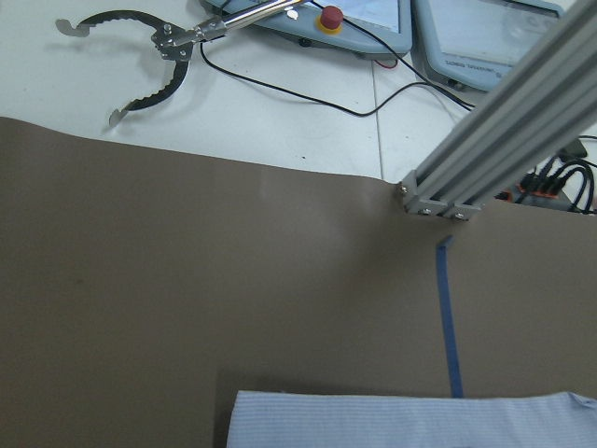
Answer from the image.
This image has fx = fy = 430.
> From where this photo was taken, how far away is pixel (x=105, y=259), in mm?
301
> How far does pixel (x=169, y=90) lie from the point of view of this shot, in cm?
47.9
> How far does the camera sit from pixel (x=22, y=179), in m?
0.308
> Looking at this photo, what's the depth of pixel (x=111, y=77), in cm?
49.2
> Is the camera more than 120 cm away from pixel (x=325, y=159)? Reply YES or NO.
NO.
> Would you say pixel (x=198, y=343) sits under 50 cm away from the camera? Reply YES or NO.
YES.
